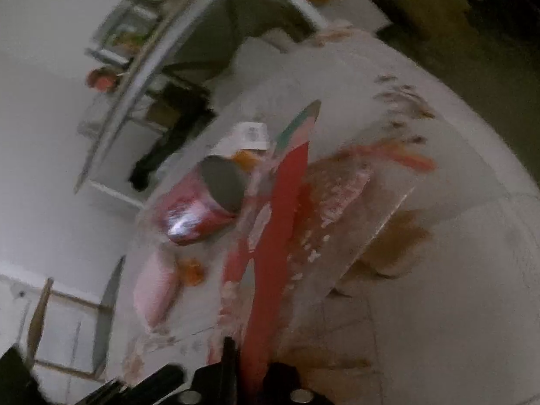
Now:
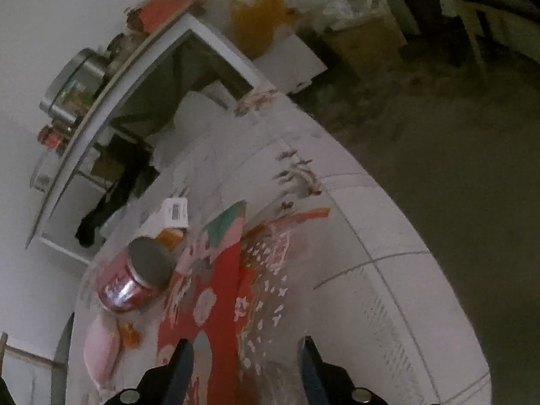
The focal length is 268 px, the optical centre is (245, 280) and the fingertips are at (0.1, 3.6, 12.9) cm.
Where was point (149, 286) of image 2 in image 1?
[221, 210]
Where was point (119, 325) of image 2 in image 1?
[179, 260]
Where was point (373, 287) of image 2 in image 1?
[512, 223]
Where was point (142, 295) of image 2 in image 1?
[211, 221]
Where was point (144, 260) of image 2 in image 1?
[217, 180]
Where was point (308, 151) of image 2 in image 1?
[406, 79]
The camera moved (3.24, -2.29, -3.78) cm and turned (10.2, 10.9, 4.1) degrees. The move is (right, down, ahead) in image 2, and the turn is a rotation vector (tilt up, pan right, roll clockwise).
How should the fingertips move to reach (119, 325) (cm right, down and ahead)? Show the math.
Match in image 1: (179, 260)
Lens distortion: too large to triangulate
Depth by eye ~ 33.1 cm
Right of the camera ~ -17.1 cm
Down from the camera ~ 6.1 cm
From the fingertips = (right, down, depth) - fingertips = (-17.1, 6.1, 33.1) - (0.1, 3.6, 12.9) = (-17.2, 2.5, 20.2) cm
Between the fingers? no
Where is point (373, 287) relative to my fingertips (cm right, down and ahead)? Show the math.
Match in image 1: (512, 223)
Lens distortion: too large to triangulate
Depth by eye ~ 13.6 cm
Right of the camera ~ 7.0 cm
Down from the camera ~ 0.4 cm
From the fingertips = (right, down, depth) - fingertips = (7.0, 0.4, 13.6) - (0.1, 3.6, 12.9) = (6.9, -3.2, 0.7) cm
Between the fingers? no
